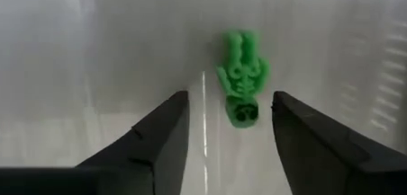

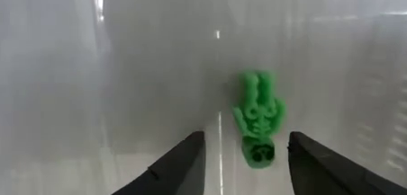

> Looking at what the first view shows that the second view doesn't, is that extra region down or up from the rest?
Down.
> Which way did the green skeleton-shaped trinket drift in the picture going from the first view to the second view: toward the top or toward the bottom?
Toward the bottom.
